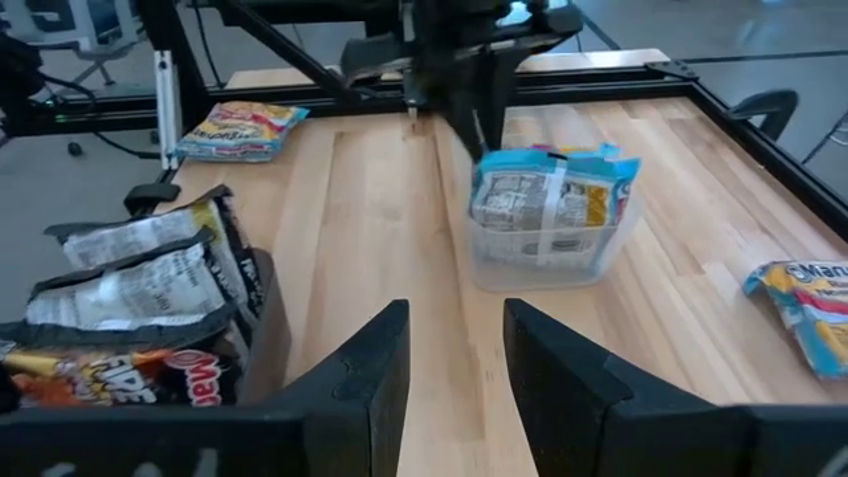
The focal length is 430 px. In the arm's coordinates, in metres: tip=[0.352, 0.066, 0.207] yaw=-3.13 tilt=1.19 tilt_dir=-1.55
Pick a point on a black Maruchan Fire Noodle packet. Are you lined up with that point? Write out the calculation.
Black Maruchan Fire Noodle packet: pixel (98, 244)
Spot straight below the gripper: below the image
Error right in the image ~ -0.229 m
Error up in the image ~ 0.141 m
Image right, in the arm's axes = (cos(yaw), sin(yaw)) = (cos(-3.13), sin(-3.13)) = (-1.000, -0.012)
Image up, in the arm's axes = (-sin(yaw), cos(yaw)) = (0.012, -1.000)
Move = error right * image right + error up * image up = -0.229 * (-1.000, -0.012) + 0.141 * (0.012, -1.000) = (0.231, -0.138) m
Target = tip + move = (0.352, 0.066) + (0.231, -0.138) = (0.583, -0.072) m
Distance to move = sqrt(0.231**2 + (-0.138)**2) = 0.269 m
Lined up (within 0.02 m)? 0.269 >= 0.02, so no
